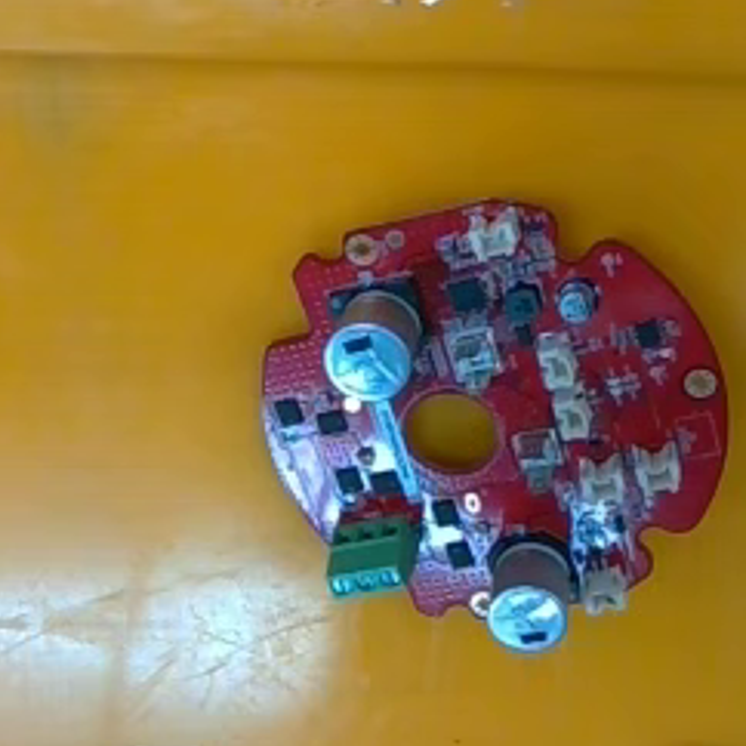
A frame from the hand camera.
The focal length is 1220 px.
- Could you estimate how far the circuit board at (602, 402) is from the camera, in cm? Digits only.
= 23.4
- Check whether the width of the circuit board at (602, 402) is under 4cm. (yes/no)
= No
